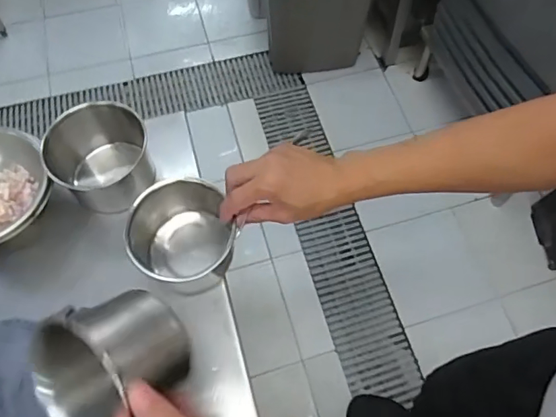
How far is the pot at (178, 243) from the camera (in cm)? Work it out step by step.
Endpoints: (180, 178), (180, 294)
Real size: about 13.6 cm
Apparent size = 294 - 178 = 116 px
Focal length: about 480 px
Distance from the camera = focal length * real size / apparent size = 480 * 13.6 / 116 = 56.3 cm
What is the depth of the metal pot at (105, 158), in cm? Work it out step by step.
Endpoints: (43, 159), (151, 160)
Real size: about 13.8 cm
Apparent size = sqrt((151 - 43)^2 + (160 - 159)^2) = 108 px
Distance from the camera = focal length * real size / apparent size = 480 * 13.8 / 108 = 61.3 cm
